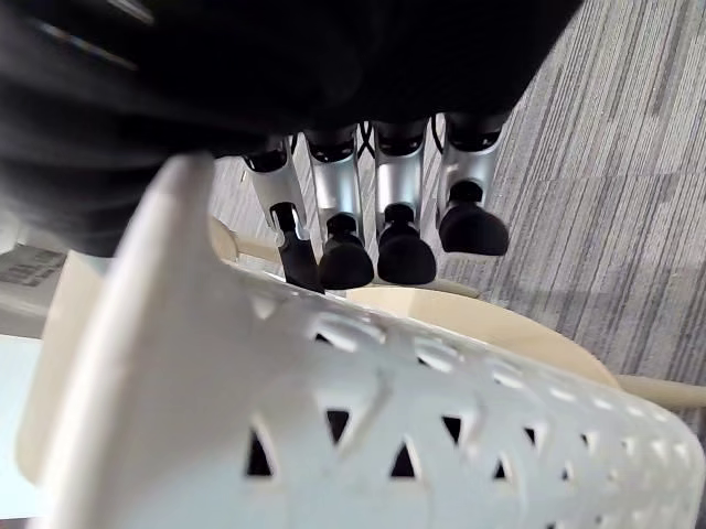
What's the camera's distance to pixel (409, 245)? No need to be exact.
roughly 5 inches

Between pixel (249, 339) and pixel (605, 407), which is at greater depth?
pixel (605, 407)

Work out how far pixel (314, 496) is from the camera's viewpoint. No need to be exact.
roughly 2 inches

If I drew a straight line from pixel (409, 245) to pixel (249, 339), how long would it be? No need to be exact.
roughly 3 inches

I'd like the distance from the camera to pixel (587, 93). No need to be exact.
roughly 24 inches

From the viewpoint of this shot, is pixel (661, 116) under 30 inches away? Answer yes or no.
yes

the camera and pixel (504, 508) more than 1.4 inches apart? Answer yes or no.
yes

